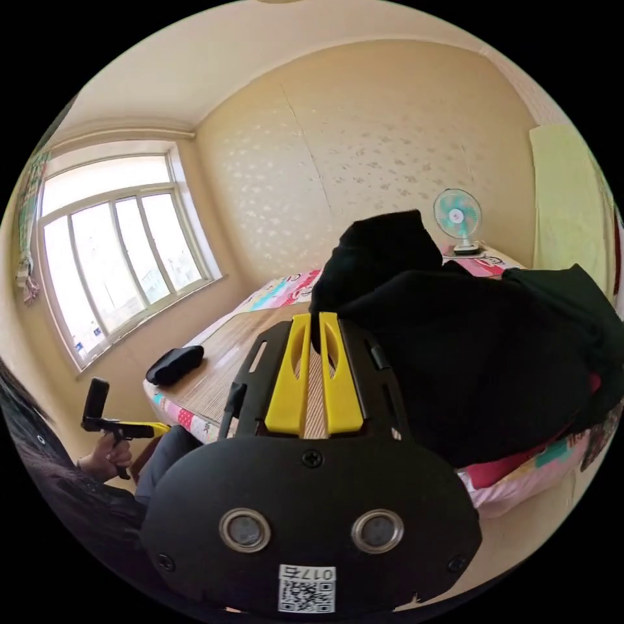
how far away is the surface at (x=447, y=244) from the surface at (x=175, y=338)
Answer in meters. approximately 2.55 m
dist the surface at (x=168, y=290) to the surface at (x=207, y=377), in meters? approximately 1.44 m
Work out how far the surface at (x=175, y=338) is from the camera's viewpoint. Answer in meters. approximately 1.38 m
